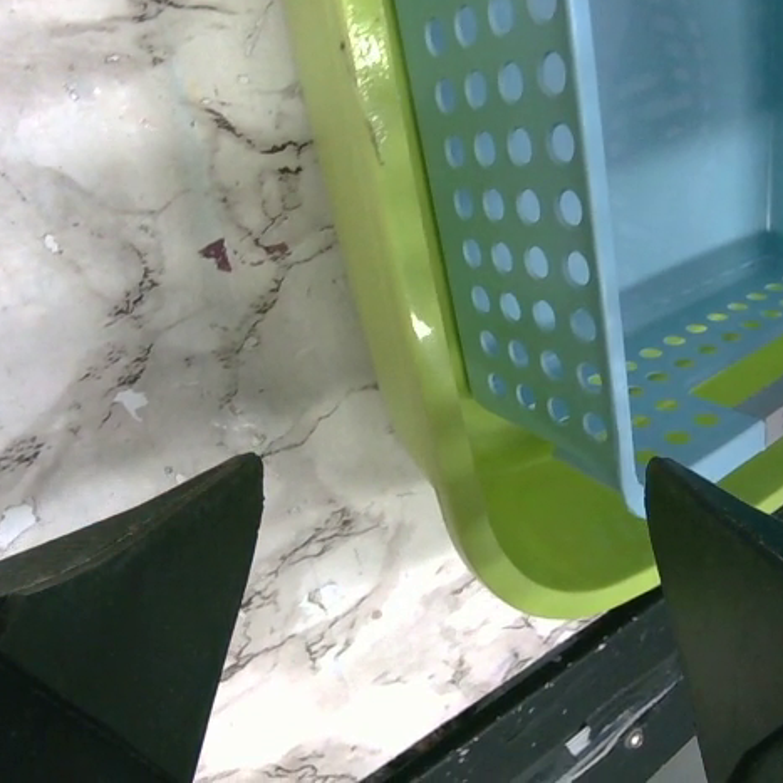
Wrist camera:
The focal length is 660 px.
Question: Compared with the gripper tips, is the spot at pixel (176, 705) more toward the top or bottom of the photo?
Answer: Bottom.

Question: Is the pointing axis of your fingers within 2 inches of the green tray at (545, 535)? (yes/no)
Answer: No

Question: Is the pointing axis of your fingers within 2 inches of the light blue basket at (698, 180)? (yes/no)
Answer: No

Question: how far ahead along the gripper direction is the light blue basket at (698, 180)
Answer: Approx. 169 millimetres.

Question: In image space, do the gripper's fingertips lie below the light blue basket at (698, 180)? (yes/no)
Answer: Yes.

